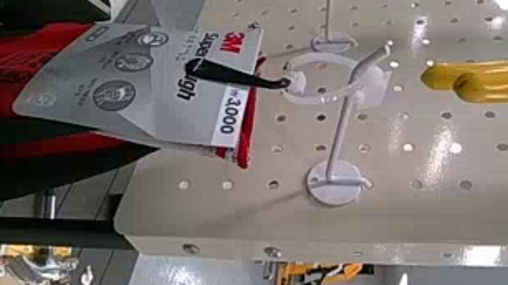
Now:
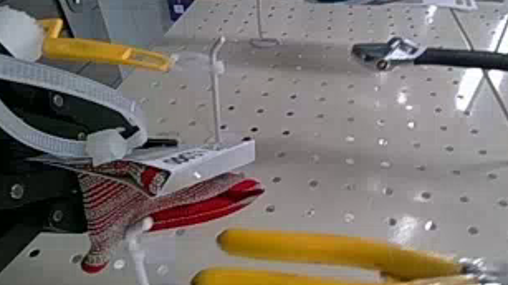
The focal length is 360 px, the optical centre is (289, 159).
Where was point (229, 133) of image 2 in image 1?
[334, 32]
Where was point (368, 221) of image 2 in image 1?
hidden
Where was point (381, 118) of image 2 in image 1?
out of view
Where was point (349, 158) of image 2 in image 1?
[459, 37]
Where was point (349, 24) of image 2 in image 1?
out of view
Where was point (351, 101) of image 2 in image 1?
out of view
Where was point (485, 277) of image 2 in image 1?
out of view
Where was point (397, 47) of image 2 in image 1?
out of view
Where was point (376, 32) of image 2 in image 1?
out of view
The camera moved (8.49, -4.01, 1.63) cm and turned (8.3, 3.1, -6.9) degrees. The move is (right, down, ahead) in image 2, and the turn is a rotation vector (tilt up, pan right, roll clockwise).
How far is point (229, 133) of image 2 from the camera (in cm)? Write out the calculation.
Same point in image 1: (334, 32)
Lens distortion: small
Corrected for the turn = (334, 32) rotated by (-8.3, -3.1, 6.9) degrees = (324, 93)
Disparity in x = 324 - 229 = 95 px
Pixels from centre = 324 - 289 = 35 px
Depth = (focal length * move right - pixels from centre * move ahead) / disparity = (360 * 8.49 - 35 * 1.63) / 95 = (3056.4 - 57.05) / 95 = 2999.35 / 95 = 31.6 cm
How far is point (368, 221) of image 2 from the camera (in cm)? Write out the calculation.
Same point in image 1: hidden, so can't triangulate
Depth ~ 25.5 cm
